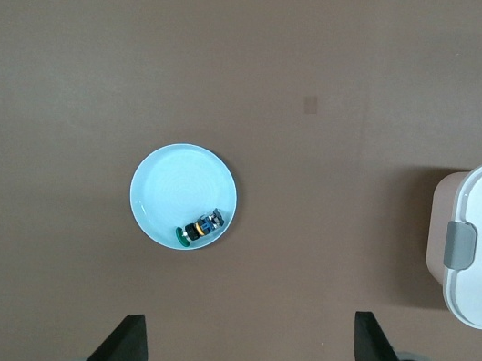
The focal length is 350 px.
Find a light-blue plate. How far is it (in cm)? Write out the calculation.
Pixel: (182, 181)
Endpoints: (130, 196), (236, 196)
Size in pixels = 236 - 130 = 106 px
Real size: about 18.4 cm
Distance from the camera = focal length * real size / size in pixels = 350 * 18.4 / 106 = 60.8 cm
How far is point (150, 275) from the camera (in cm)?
64.0
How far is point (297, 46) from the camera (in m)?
0.59
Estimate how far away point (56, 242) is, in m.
0.64
